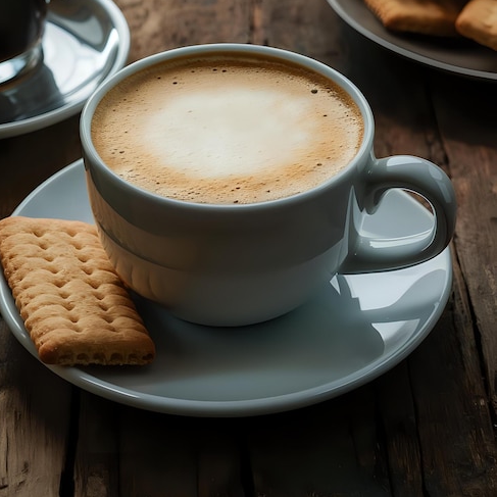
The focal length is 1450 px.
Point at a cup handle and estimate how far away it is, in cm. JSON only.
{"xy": [410, 244], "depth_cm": 48.5}
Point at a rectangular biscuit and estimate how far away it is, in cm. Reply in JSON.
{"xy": [70, 294], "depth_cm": 47.2}
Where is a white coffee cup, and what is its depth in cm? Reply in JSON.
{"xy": [260, 215], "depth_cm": 44.4}
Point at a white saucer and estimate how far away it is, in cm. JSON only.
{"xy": [266, 348], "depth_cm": 47.0}
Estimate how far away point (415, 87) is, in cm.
63.7
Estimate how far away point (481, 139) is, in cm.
60.4
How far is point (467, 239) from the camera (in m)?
0.547
